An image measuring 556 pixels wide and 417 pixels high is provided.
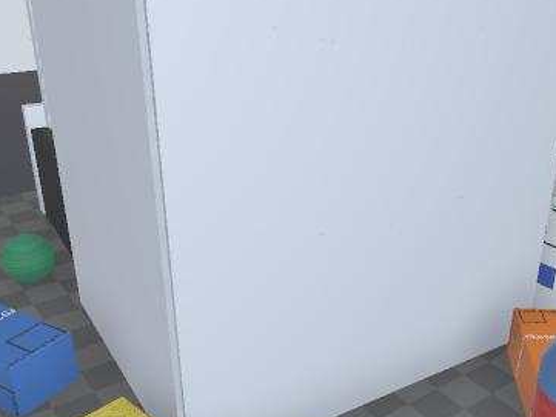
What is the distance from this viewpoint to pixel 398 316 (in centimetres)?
42.0

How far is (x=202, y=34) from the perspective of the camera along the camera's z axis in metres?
0.30

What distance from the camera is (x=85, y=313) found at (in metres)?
0.55

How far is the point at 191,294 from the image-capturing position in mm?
342

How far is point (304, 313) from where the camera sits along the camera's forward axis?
38.2 centimetres

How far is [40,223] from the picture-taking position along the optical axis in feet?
2.28

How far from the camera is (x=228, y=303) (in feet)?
1.16

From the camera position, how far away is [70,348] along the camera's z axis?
0.46 metres

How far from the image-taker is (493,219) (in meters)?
0.43
